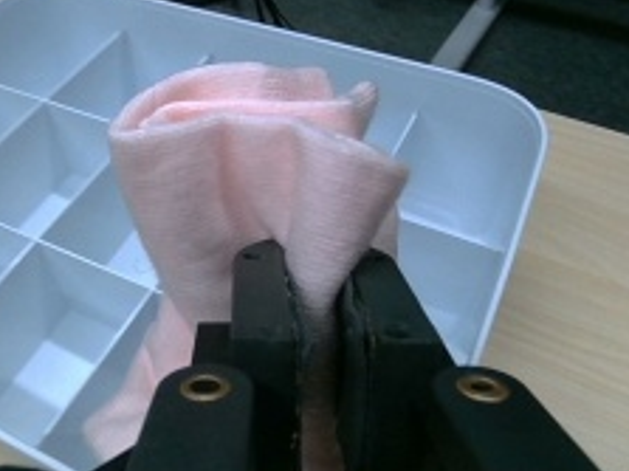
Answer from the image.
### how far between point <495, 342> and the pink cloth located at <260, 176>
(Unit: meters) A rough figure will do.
0.24m

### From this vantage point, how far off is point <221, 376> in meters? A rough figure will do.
0.07m

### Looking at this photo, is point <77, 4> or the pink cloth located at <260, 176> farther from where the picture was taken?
Point <77, 4>

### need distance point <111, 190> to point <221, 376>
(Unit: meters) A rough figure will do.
0.25m

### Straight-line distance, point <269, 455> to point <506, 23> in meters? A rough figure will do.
1.70m

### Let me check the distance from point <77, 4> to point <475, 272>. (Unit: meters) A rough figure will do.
0.28m

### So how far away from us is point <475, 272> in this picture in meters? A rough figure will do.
0.28m

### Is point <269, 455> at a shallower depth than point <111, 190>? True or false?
True

